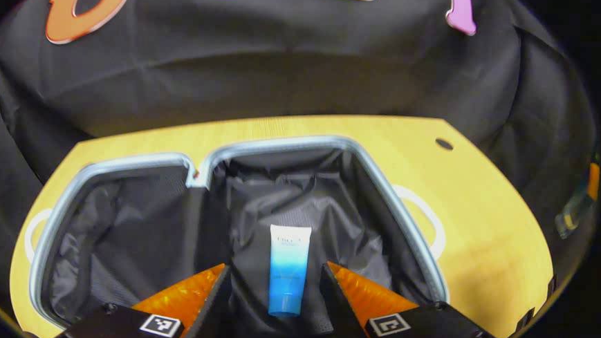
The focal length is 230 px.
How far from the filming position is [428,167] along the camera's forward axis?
16.21 inches

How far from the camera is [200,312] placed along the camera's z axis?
7.0 cm

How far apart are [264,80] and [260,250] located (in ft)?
1.226

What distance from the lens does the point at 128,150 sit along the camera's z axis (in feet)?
1.213

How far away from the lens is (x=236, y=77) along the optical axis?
0.405 m

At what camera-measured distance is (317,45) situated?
387mm

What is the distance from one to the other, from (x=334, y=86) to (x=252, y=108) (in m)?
0.197

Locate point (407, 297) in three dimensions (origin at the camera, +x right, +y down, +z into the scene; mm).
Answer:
(118, 150, 173)

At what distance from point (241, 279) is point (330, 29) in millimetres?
506

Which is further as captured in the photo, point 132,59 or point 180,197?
point 132,59

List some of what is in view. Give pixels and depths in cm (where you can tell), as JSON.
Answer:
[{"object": "blue-and-white tube", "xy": [286, 268]}, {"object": "black cloth wall", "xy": [267, 63], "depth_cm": 39.9}, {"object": "suitcase", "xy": [81, 191]}, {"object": "wooden table", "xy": [481, 229]}]

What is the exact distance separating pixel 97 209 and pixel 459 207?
60.2 cm

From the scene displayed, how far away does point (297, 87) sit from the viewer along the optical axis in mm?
453

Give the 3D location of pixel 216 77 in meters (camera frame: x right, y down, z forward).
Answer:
(-0.168, -0.217, 0.393)

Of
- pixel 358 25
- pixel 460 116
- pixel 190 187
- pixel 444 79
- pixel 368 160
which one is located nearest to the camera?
pixel 190 187

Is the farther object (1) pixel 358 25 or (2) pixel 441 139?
(2) pixel 441 139

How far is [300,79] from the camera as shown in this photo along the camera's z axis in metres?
0.439

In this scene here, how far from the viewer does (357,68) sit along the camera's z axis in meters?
0.440
